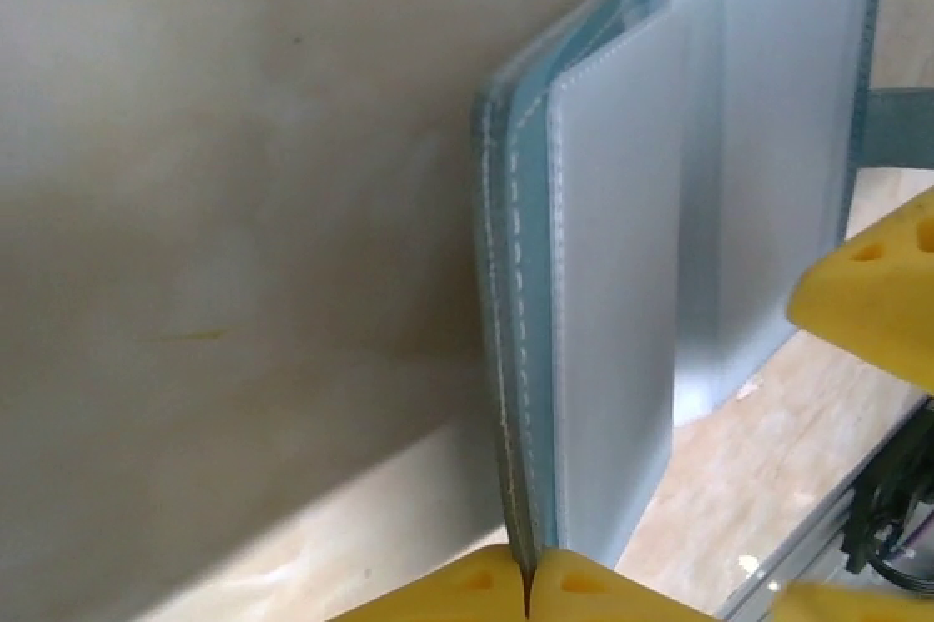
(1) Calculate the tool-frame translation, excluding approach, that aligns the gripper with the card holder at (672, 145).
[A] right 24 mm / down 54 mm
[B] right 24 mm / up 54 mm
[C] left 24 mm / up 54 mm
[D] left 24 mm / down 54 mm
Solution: [B] right 24 mm / up 54 mm
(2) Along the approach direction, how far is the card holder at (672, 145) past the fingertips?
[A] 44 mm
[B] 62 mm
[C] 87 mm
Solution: [A] 44 mm
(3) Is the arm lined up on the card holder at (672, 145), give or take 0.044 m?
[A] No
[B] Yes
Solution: [A] No
